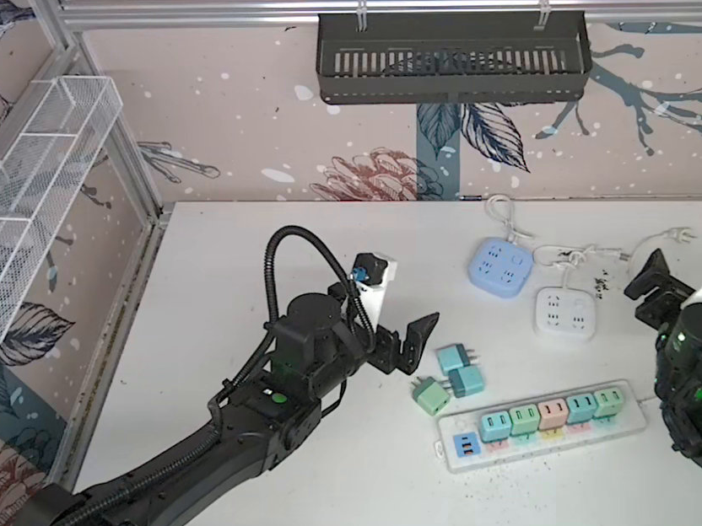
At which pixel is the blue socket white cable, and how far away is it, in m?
(510, 231), 1.165 m
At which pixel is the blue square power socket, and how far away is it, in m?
(497, 265), 1.089 m
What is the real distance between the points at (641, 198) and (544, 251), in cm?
29.3
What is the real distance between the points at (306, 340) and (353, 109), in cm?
62.0
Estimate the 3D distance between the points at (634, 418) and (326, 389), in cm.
49.4
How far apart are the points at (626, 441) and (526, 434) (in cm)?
15.6
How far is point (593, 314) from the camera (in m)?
1.030
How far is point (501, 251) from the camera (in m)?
1.106
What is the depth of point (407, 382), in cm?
97.3
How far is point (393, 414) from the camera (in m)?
0.953
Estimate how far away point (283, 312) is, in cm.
62.9
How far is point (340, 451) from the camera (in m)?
0.904
